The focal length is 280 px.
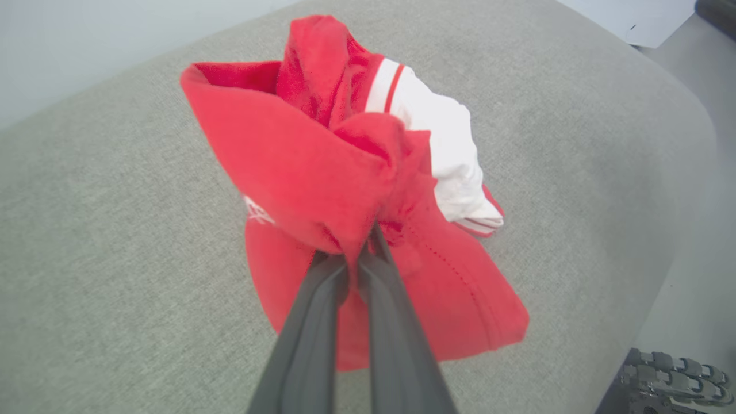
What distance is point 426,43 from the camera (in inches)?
12.24

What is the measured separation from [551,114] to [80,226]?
1.355ft

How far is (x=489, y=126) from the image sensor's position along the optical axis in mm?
259

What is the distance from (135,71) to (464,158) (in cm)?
34.2

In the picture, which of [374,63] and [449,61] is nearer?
[374,63]

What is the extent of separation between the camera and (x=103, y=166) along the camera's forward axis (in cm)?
21.7

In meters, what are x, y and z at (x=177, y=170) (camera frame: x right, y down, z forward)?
(-0.147, -0.022, 0.216)

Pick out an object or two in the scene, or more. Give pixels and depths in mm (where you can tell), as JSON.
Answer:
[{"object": "cushion", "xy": [114, 229], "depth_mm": 191}, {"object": "garment", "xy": [299, 161]}]

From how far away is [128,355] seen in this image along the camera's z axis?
15.7cm

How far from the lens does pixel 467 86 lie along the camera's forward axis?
0.281m

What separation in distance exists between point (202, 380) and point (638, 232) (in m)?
0.350

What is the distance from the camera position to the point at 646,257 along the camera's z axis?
0.228 metres

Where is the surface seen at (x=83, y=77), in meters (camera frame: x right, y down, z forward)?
(-0.410, -0.175, 0.384)

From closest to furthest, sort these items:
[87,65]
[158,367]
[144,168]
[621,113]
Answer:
[158,367] → [144,168] → [621,113] → [87,65]

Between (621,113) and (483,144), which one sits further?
(621,113)

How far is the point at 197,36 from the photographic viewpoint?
45.1 centimetres

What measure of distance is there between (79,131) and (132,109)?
0.157 ft

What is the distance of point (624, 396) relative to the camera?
35.2 cm
